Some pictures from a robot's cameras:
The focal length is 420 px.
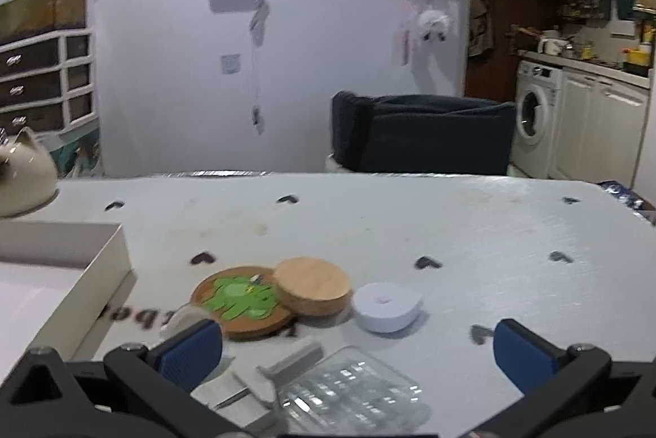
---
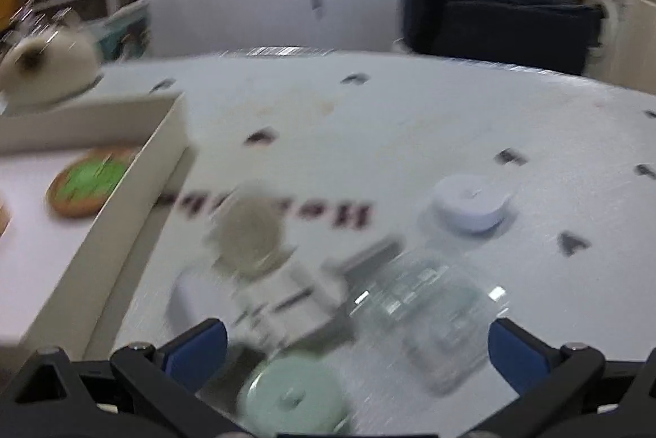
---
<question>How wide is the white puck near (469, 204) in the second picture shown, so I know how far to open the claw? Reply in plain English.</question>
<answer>It's about 2.3 in across.</answer>
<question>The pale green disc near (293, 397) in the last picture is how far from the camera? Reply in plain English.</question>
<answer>That's 7.1 in.</answer>
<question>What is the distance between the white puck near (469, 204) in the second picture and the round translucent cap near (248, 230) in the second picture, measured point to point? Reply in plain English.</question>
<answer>~5.9 in</answer>
